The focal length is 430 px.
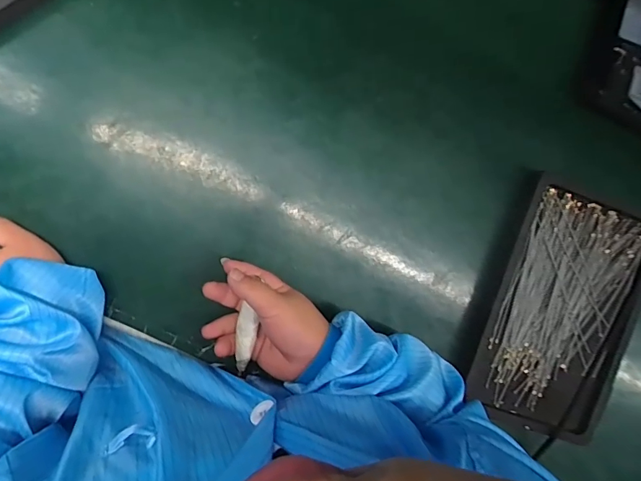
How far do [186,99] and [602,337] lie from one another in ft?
1.588

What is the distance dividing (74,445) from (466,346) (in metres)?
0.356

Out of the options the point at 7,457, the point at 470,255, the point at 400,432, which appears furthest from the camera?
the point at 470,255

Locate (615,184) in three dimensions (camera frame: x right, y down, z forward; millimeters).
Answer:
(308, -59, 471)

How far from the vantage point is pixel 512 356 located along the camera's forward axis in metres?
0.447

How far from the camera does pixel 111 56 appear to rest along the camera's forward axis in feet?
1.206

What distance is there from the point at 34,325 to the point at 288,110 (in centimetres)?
27.4

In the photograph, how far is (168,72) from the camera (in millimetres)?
381

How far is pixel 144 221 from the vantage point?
0.384m

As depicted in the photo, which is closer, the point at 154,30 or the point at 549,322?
the point at 154,30

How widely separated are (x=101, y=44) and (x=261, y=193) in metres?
0.189

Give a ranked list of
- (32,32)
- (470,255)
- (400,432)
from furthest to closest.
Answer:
(470,255), (32,32), (400,432)

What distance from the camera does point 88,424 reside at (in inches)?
10.31

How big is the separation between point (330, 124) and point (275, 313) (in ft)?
0.604

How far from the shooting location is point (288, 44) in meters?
0.399

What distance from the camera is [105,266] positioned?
0.383 meters

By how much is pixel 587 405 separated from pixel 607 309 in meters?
0.102

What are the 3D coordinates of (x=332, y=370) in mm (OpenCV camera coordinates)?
(9, 103, 341)

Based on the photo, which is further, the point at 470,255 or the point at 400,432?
the point at 470,255

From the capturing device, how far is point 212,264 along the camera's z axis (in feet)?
1.300

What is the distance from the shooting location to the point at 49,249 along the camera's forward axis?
0.352 meters

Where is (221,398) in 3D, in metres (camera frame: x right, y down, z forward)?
(-0.076, 0.121, 0.327)

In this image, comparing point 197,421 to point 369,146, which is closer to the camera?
point 197,421
